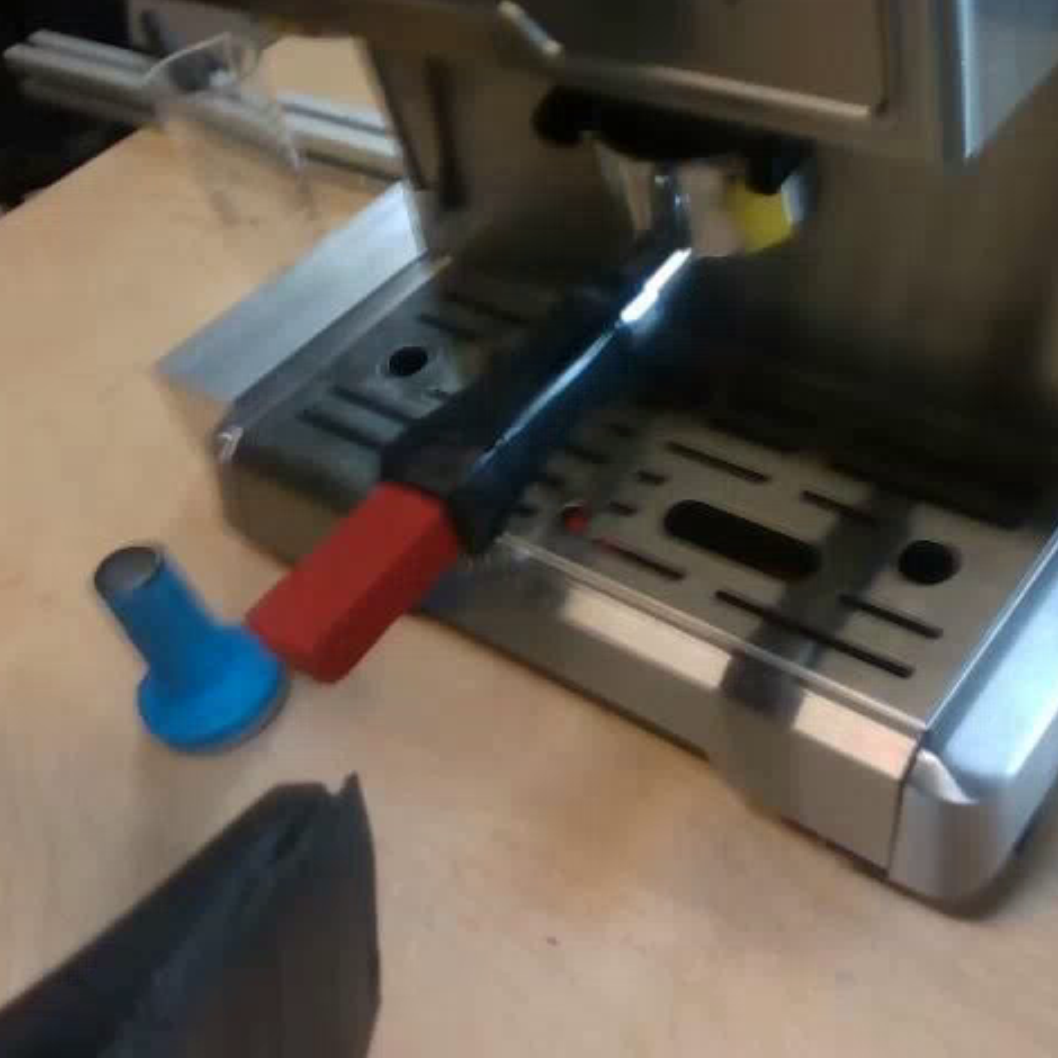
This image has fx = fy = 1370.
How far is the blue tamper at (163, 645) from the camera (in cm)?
45.5
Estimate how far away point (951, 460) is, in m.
0.43
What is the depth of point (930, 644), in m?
0.38
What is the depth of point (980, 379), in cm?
42.8
